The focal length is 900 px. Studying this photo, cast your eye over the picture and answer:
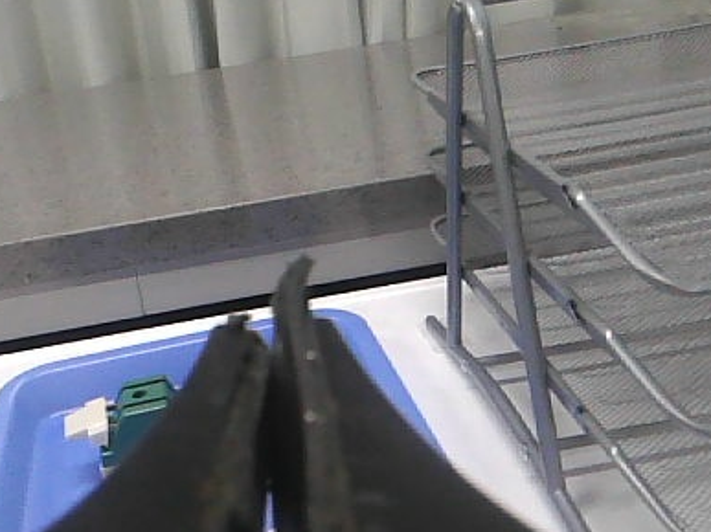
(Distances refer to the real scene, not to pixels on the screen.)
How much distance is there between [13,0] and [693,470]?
1.038m

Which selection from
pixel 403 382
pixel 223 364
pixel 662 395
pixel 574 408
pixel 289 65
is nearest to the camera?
pixel 223 364

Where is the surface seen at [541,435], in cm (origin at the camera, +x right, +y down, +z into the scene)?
(9.6, 8.8, 49.9)

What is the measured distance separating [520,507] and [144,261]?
1.178ft

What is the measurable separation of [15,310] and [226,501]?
0.696 metres

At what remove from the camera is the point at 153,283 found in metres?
0.741

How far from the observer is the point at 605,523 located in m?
0.505

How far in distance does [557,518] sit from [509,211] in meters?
0.167

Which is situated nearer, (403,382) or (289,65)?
(403,382)

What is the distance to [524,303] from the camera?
480 millimetres

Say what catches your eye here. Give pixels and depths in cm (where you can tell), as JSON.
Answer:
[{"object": "tray", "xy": [32, 454], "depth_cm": 59.1}, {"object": "rack", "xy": [636, 270]}]

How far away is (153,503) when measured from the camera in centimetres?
7.8

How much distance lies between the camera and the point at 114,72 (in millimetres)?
1238

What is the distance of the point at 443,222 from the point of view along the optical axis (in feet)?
2.315

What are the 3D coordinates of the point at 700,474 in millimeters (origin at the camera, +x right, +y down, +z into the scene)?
(184, 110, 524)

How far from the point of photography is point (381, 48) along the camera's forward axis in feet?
4.144

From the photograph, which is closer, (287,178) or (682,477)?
(682,477)

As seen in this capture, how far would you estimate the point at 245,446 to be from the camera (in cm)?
9.3
